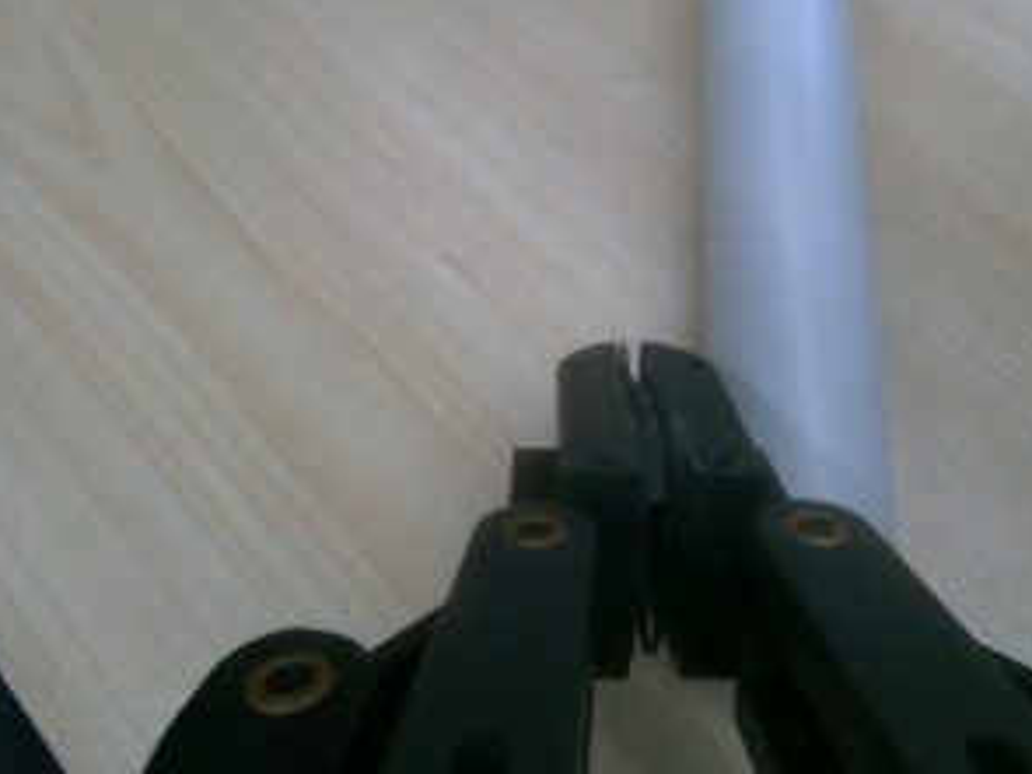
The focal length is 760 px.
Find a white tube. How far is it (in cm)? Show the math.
Position in the image: (788, 257)
Endpoints: (703, 242), (867, 229)
Apparent size = sqrt((867 - 703)^2 + (242 - 229)^2) = 165 px
Actual size: about 2.6 cm
Depth = focal length * actual size / apparent size = 760 * 2.6 / 165 = 12.0 cm
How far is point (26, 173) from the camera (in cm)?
14.5
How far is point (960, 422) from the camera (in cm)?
12.4
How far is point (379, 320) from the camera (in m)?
0.13
